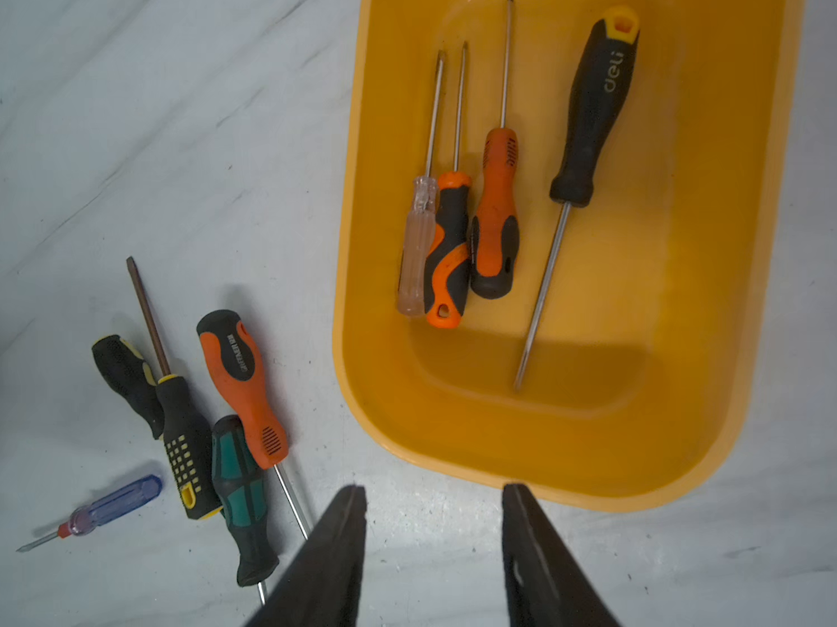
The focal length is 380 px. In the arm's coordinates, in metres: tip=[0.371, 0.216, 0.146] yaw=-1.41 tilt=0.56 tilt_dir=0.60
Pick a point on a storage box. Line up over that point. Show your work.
Storage box: at (755, 245)
Going straight down, the gripper lands at: (494, 394)
Offset right in the image ≈ 0.097 m
Offset up in the image ≈ 0.067 m
Image right, in the arm's axes = (cos(yaw), sin(yaw)) = (cos(-1.41), sin(-1.41)) = (0.160, -0.987)
Image up, in the arm's axes = (-sin(yaw), cos(yaw)) = (0.987, 0.160)
Move = offset right · image right + offset up · image up = 0.097 · (0.160, -0.987) + 0.067 · (0.987, 0.160) = (0.082, -0.085) m
New position = tip + move = (0.371, 0.216) + (0.082, -0.085) = (0.453, 0.131) m
Length of the move = √(0.082² + (-0.085)²) = 0.118 m
Already lined up (within 0.02 m)? 0.118 ≥ 0.02, so no
